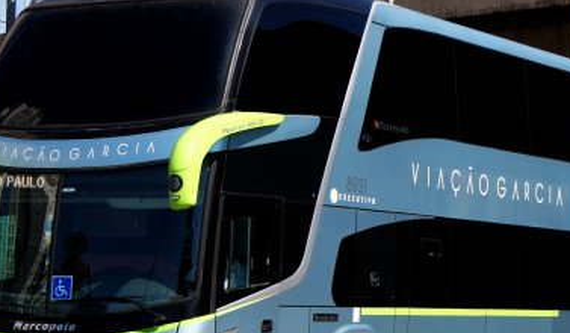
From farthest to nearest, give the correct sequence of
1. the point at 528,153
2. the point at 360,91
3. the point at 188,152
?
the point at 528,153
the point at 360,91
the point at 188,152

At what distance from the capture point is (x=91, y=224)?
40.1 ft

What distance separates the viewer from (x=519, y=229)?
1658 centimetres

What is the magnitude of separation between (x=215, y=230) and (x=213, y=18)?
6.06 ft

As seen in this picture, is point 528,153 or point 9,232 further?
point 528,153

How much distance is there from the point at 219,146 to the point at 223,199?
0.44m

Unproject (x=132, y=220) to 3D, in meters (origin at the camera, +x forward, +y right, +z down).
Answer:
(12.10, -1.22, 0.43)

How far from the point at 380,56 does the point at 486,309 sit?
10.9ft

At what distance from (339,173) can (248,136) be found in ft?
4.52

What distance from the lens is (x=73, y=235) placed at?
12240 millimetres

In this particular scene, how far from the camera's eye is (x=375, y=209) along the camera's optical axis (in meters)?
14.0

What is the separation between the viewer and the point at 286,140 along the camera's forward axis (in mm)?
12882

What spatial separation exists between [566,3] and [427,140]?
21.9 m

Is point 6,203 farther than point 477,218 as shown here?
No

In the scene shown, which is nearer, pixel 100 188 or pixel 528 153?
pixel 100 188

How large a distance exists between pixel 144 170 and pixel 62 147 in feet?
2.69

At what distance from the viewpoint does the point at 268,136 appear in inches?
497

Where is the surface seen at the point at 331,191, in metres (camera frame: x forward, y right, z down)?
(13.39, 0.42, 0.22)

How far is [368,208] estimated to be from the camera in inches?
549

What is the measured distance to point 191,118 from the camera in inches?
481

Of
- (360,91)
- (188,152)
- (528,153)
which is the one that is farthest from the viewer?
(528,153)

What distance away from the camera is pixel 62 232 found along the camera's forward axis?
40.3 feet

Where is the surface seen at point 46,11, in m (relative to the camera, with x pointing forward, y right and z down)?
(13.53, -2.13, -1.38)
